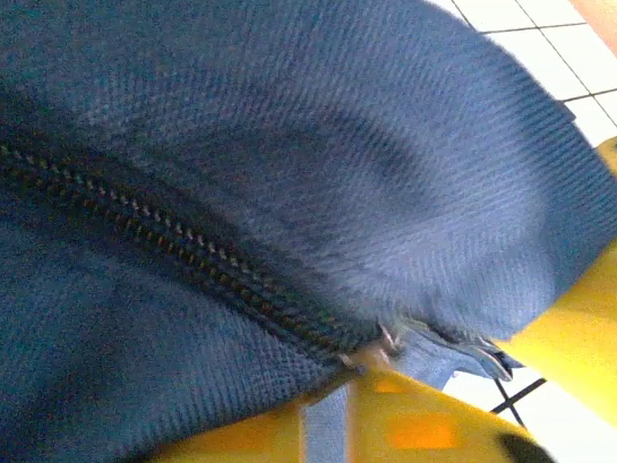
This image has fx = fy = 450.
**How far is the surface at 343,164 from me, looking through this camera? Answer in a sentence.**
It's about 6.2cm away.

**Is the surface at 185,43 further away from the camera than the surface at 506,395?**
No.

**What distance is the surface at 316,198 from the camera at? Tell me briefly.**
6.3cm, roughly.

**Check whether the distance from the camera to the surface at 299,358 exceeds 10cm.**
No.

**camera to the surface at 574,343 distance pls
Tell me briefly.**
Roughly 7.6cm.

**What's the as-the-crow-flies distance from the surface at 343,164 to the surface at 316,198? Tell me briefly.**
About 0.6cm apart.

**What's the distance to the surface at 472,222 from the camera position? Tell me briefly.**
Approximately 6.5cm.

